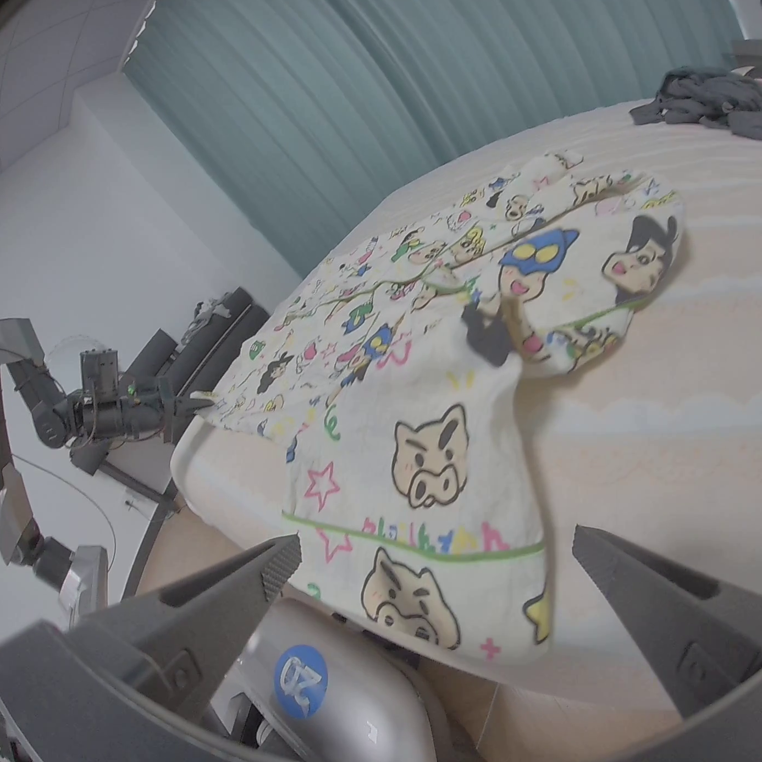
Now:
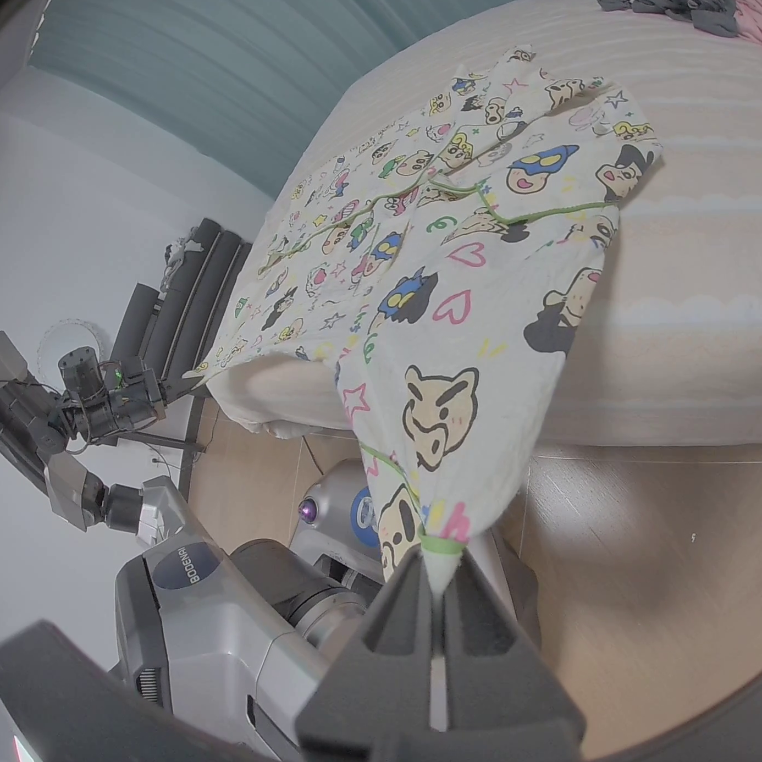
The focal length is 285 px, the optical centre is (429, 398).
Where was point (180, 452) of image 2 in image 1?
[154, 505]
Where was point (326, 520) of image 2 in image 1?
[253, 657]
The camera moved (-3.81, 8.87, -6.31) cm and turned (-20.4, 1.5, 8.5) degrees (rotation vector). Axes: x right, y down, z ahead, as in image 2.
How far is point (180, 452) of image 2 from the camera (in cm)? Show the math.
Match in image 1: (154, 505)
Lens distortion: too large to triangulate
Depth: about 167.4 cm
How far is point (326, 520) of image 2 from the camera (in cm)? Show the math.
Match in image 1: (253, 657)
Lens distortion: too large to triangulate
Depth: about 45.3 cm
